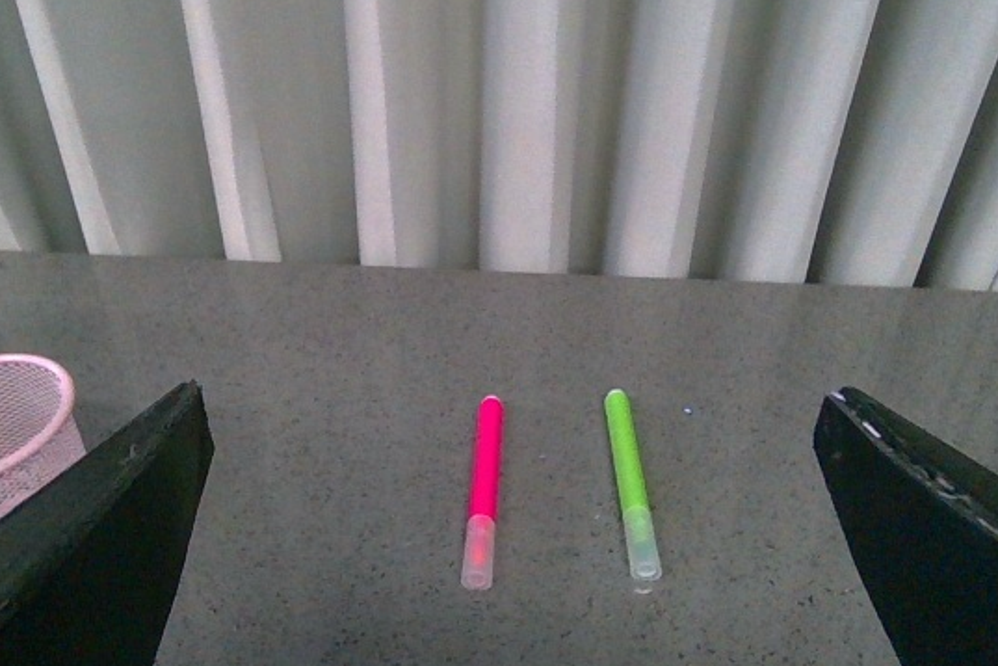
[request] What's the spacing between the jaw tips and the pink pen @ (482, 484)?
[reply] roughly 34.1 cm
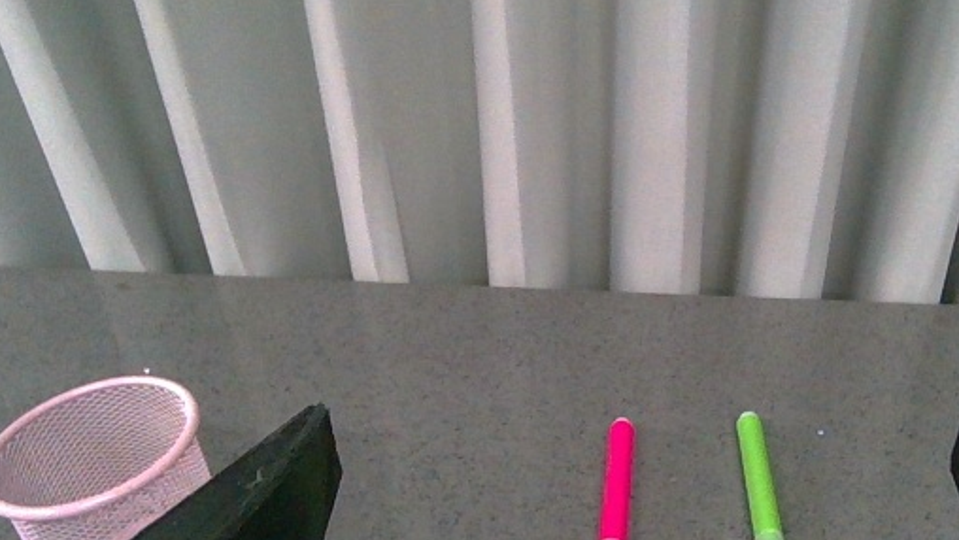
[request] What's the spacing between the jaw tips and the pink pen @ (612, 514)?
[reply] roughly 33.9 cm
